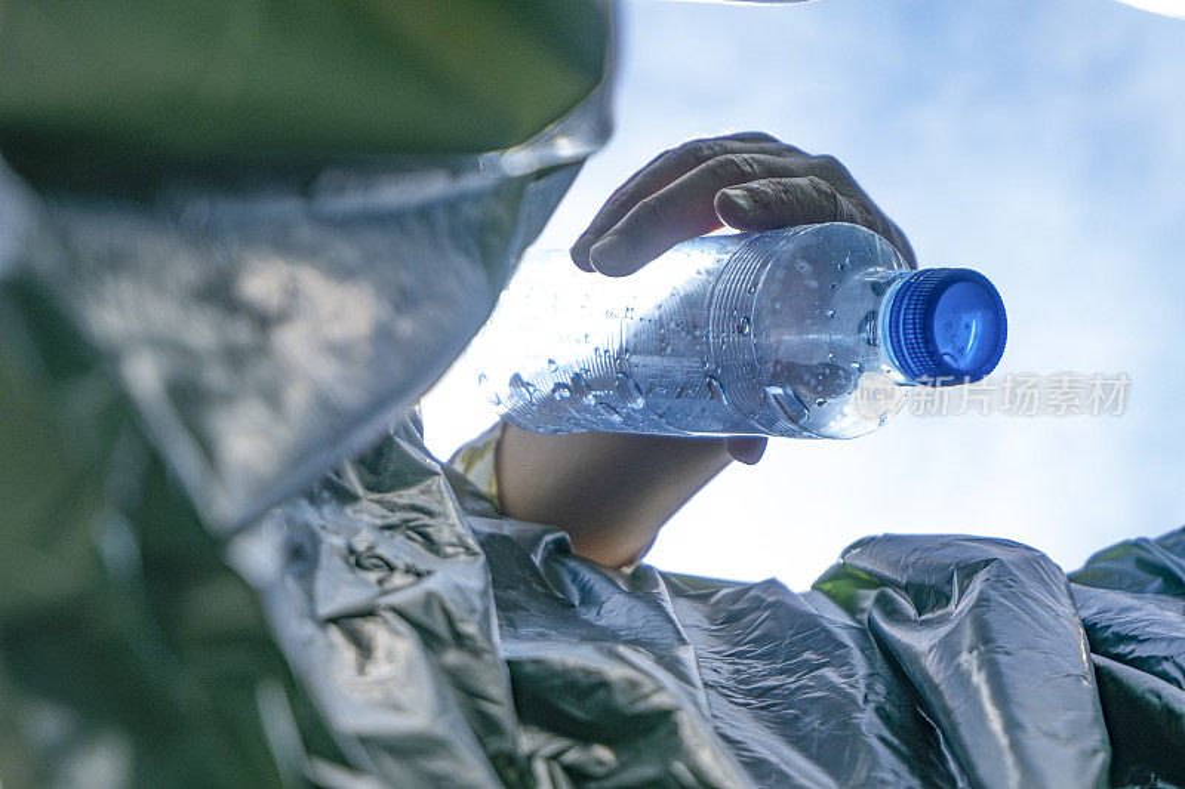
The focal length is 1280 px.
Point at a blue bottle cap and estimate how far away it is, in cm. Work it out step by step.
Position in the image: (947, 326)
Opposite edges: (895, 360), (999, 293)
Size in pixels = √((999 − 895)² + (360 − 293)²) = 124 px
True size ≈ 3.1 cm
Distance from the camera = focal length × true size ÷ size in pixels = 1280 × 3.1 ÷ 124 = 32.0 cm
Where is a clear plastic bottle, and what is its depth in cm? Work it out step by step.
Position in the image: (741, 339)
Opposite edges: (488, 357), (1003, 317)
Size in pixels = √((1003 − 488)² + (357 − 317)²) = 517 px
True size ≈ 15.9 cm
Distance from the camera = focal length × true size ÷ size in pixels = 1280 × 15.9 ÷ 517 = 39.4 cm
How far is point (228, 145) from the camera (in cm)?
21.9
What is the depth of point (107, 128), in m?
0.207
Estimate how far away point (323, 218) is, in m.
0.231
